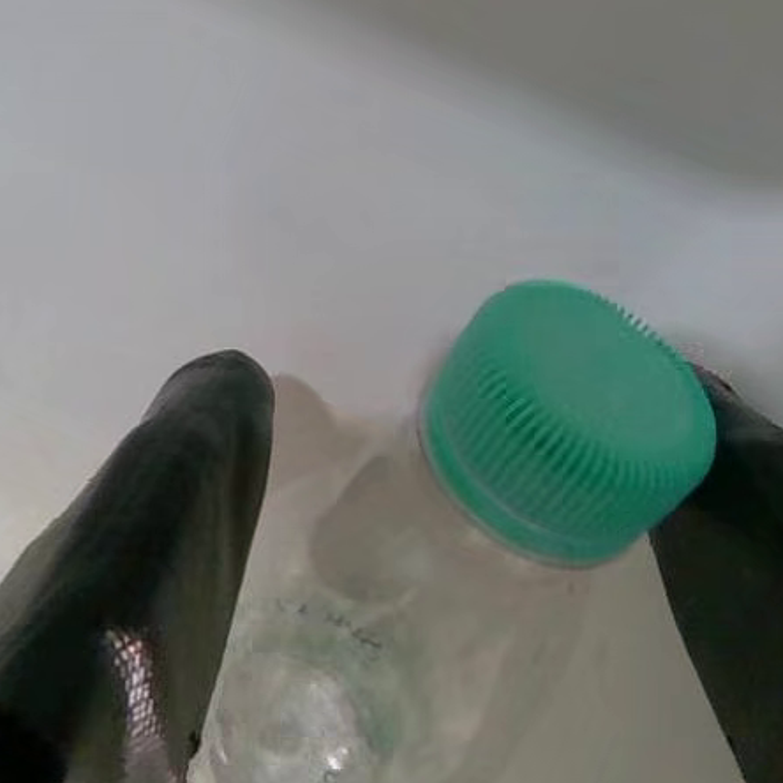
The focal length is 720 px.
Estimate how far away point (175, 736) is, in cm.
6.3
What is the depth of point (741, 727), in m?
0.073
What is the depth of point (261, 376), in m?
0.086
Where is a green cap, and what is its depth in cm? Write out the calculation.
Location: (566, 424)
Endpoints: (460, 336), (668, 514)
Size in pixels = √((668 - 460)² + (514 - 336)²) = 274 px
Physical size ≈ 2.8 cm
Depth = focal length × physical size / size in pixels = 720 × 2.8 / 274 = 7.4 cm
